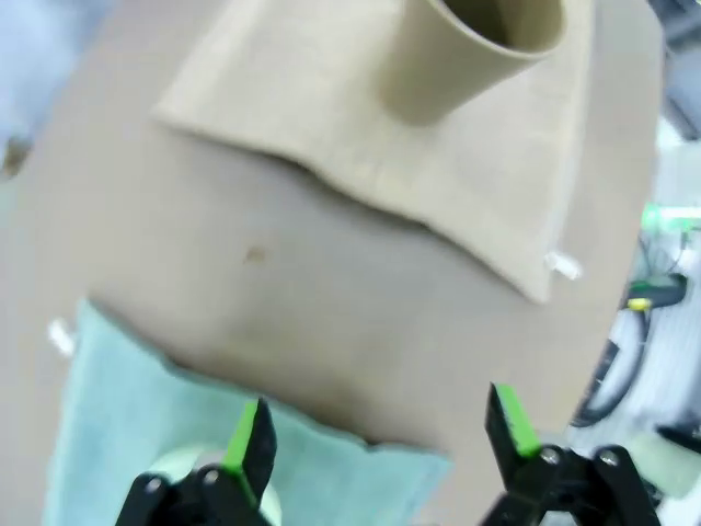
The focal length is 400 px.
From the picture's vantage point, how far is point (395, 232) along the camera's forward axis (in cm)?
32.3

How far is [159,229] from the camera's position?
29.3 centimetres

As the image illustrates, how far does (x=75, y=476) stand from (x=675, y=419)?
0.974 metres

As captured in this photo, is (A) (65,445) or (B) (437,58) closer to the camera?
(B) (437,58)

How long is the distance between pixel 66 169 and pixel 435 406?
38.9 cm

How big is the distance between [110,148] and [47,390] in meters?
0.228

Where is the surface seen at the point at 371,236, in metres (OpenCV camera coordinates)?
(0.018, -0.027, 0.320)

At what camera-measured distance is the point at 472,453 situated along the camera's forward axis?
344mm

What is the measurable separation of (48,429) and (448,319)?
394mm

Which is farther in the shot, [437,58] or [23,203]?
[23,203]

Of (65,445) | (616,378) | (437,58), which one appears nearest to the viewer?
(437,58)

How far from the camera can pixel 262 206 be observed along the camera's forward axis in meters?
0.305

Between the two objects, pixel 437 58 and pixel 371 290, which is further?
pixel 371 290

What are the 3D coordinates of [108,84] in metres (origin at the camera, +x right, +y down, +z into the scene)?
(-0.212, -0.162, 0.278)

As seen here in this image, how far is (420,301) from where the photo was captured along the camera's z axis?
329 mm

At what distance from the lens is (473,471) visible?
0.346 m

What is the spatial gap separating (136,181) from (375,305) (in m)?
0.222

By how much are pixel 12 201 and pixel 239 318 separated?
0.248 m

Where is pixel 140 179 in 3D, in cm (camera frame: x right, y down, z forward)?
(-17.1, -7.3, 28.9)

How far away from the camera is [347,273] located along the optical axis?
31.8 cm

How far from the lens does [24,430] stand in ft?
0.906

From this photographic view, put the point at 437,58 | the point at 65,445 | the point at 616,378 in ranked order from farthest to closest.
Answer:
1. the point at 616,378
2. the point at 65,445
3. the point at 437,58

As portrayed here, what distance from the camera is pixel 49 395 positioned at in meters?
0.281
